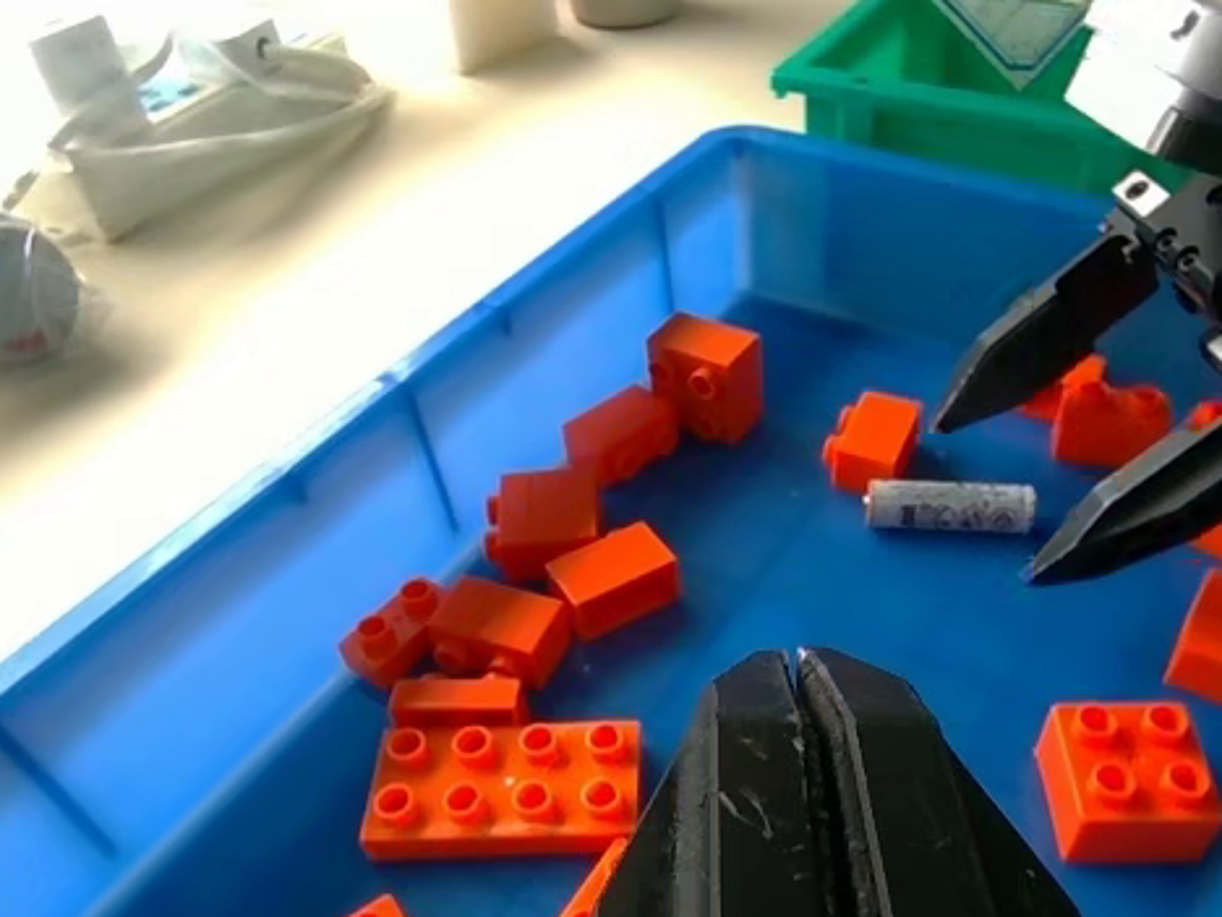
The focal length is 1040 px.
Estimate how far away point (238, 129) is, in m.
0.437
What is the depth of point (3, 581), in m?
0.289
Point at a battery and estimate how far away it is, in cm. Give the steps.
Pixel: (899, 502)
Opposite edges: (865, 502), (1034, 510)
Apparent size = √((1034 - 865)² + (510 - 502)²) = 169 px
Physical size ≈ 4.4 cm
Depth = focal length · physical size / apparent size = 1040 · 4.4 / 169 = 27.1 cm
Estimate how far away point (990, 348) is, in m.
0.273
